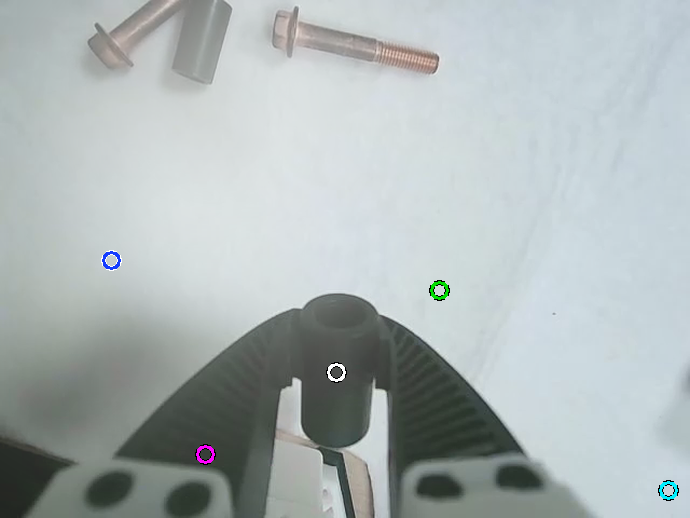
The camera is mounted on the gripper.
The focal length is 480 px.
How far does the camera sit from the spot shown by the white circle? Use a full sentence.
The spot shown by the white circle sits 12.6 centimetres from the camera.
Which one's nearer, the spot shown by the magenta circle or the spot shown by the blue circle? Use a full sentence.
Of the spot shown by the blue circle and the spot shown by the magenta circle, the one nearer the lens is the spot shown by the magenta circle.
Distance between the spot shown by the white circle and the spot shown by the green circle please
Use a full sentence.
Between the spot shown by the white circle and the spot shown by the green circle, the distance is 12.5 centimetres.
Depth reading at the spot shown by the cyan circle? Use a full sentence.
In camera coordinates, the spot shown by the cyan circle has a depth of 26.6 centimetres.
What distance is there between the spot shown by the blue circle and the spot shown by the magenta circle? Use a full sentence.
The actual distance between the spot shown by the blue circle and the spot shown by the magenta circle is close to 17.7 centimetres.
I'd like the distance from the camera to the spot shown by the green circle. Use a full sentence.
The range from the camera to the spot shown by the green circle is 24.2 centimetres.
